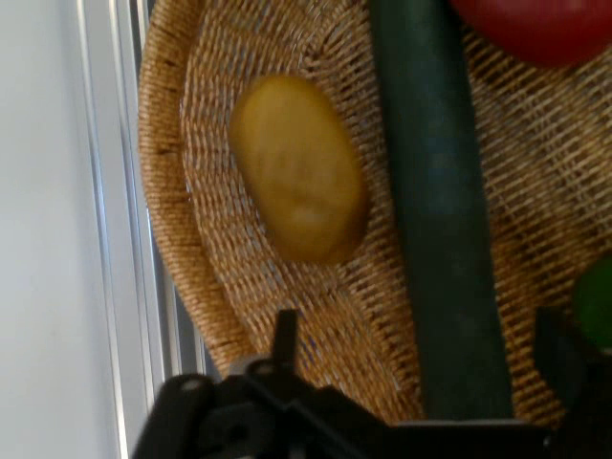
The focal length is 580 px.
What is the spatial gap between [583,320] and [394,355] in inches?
3.84

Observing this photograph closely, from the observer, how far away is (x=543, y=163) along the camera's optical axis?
0.844 ft

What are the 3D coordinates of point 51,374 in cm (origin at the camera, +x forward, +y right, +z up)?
(43.2, -18.9, -10.8)

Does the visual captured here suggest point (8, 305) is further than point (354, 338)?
Yes

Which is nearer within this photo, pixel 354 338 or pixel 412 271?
pixel 412 271

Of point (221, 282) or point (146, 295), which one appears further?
point (146, 295)

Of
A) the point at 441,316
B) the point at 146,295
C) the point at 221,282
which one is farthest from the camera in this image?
the point at 146,295

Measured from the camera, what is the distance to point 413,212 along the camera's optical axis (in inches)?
9.45

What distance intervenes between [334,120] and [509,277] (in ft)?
0.356

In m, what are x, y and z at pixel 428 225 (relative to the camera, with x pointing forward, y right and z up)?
(0.236, 0.050, 0.002)

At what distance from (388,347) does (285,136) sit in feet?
0.396

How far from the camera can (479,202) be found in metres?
0.236

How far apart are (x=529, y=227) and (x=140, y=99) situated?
0.186 metres

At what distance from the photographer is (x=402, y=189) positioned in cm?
24.4

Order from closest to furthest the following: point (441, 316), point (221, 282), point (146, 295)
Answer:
1. point (441, 316)
2. point (221, 282)
3. point (146, 295)

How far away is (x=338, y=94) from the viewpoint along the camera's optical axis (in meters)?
0.295

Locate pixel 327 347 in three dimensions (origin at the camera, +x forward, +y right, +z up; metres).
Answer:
(0.293, 0.011, -0.060)

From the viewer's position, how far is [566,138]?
0.828 feet

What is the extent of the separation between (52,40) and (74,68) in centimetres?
2.7

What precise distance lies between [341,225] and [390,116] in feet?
0.168

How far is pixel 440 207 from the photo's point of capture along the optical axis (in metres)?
0.233

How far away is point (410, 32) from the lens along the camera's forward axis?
0.235 m

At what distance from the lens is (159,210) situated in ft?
0.885
